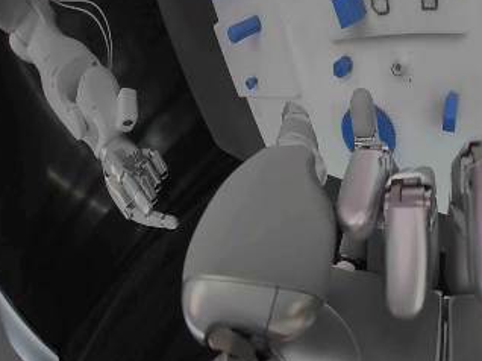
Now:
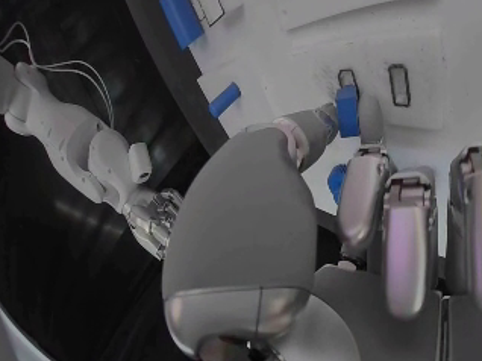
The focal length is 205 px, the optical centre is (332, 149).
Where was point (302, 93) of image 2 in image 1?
[329, 11]
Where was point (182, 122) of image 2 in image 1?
[185, 102]
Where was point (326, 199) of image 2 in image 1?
[335, 155]
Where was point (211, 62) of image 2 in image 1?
[232, 4]
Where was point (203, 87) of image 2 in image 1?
[219, 30]
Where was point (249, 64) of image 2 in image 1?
out of view
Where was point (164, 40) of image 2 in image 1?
out of view
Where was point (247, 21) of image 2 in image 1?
out of view
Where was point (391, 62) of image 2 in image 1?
out of view
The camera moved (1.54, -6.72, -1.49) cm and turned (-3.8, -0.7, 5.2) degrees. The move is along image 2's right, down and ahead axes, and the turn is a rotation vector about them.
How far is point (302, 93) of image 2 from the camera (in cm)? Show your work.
Match in image 1: (329, 11)
Lens distortion: too large to triangulate
Depth ~ 17.1 cm
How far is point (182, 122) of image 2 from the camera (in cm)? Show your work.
Match in image 1: (185, 102)
Lens distortion: too large to triangulate
Depth ~ 88.9 cm
